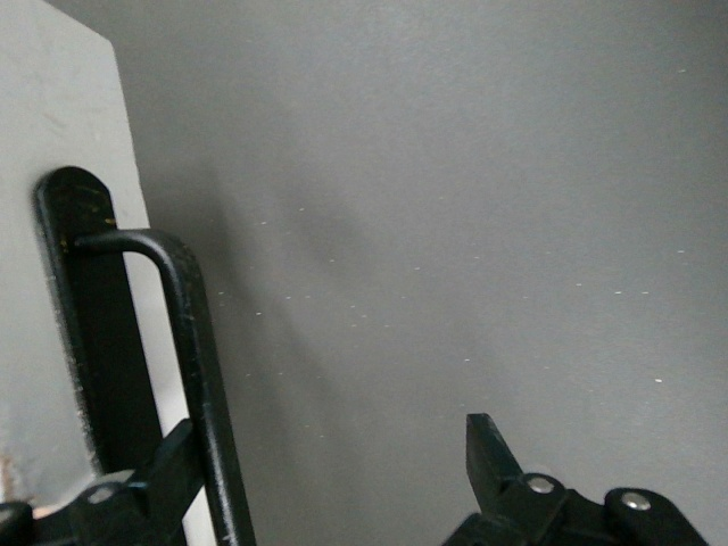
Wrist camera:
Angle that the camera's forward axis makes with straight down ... 10°
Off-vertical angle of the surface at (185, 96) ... 90°
